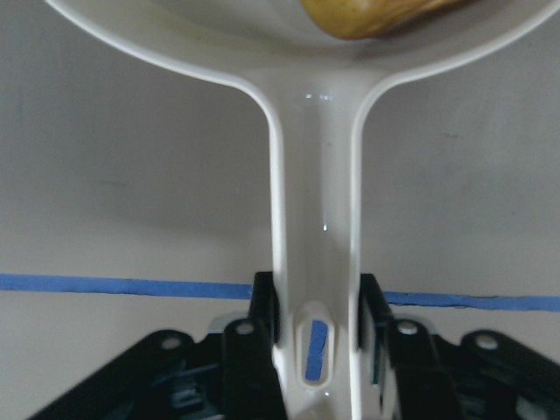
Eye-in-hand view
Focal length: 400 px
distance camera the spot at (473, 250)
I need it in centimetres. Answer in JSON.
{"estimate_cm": 22}
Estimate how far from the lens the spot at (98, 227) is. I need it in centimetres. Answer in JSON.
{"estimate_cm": 20}
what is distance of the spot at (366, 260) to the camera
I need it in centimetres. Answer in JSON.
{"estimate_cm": 22}
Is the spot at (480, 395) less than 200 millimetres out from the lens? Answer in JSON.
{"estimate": true}
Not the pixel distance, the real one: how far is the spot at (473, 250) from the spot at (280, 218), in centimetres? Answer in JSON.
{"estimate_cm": 13}
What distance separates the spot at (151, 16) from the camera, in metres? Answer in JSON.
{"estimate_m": 0.15}
